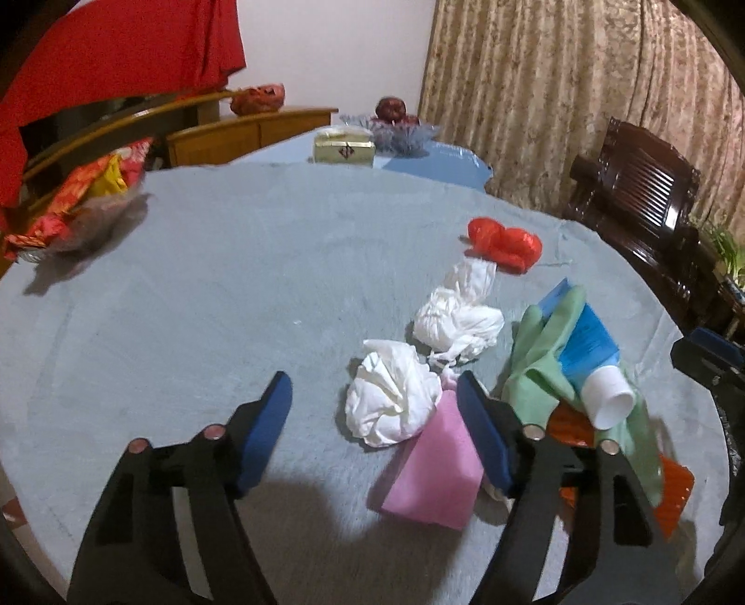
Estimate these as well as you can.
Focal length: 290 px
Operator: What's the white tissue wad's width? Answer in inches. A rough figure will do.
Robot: 2 inches.
